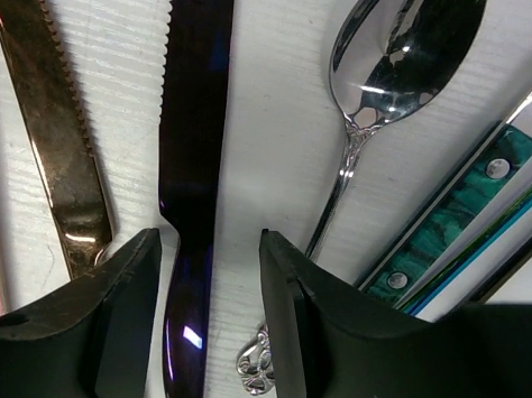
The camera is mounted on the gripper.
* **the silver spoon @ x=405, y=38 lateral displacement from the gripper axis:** Right: 1.9 in
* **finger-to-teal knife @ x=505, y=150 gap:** 3.7 in
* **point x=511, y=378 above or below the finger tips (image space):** Below
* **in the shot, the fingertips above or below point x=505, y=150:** Below
